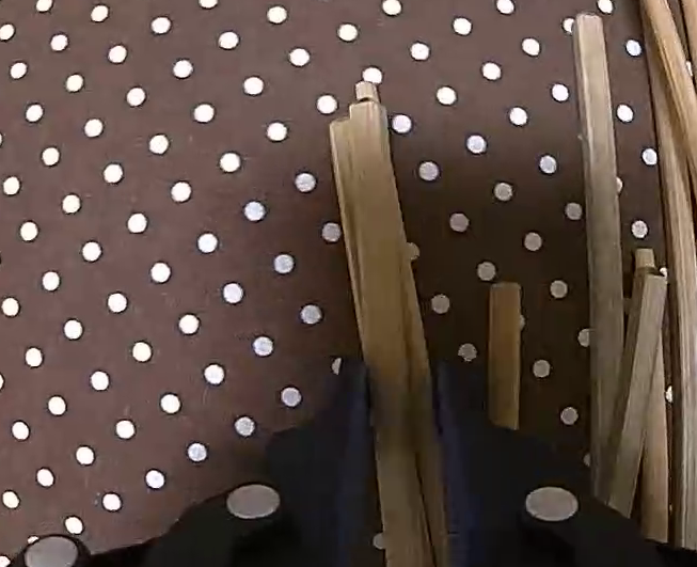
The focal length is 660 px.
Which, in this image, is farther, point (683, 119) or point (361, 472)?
point (683, 119)

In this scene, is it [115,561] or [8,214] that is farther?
[8,214]

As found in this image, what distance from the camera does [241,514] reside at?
7.8 centimetres

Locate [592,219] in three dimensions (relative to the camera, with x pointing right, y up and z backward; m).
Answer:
(0.045, 0.011, -0.115)

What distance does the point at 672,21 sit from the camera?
0.12 metres

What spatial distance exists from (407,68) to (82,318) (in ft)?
0.25

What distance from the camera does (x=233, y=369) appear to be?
0.11 meters

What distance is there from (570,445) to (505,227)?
4.3cm

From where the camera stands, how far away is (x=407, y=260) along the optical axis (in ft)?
0.37

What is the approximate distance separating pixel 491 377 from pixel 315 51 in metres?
0.07

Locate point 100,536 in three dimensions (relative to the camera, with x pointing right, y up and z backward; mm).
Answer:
(-47, -48, -111)

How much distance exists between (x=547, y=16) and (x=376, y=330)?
0.227ft

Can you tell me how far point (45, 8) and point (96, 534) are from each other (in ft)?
0.34

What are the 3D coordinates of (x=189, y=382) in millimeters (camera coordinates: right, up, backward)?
(-28, -18, -113)

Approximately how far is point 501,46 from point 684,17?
4.4 centimetres

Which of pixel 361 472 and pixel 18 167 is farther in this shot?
pixel 18 167

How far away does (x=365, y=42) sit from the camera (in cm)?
11.6

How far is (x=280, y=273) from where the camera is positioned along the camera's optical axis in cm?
11.4

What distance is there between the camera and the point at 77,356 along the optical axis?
0.11 meters

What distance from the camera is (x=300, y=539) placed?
0.08 metres

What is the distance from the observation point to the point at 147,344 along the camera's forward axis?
0.11m
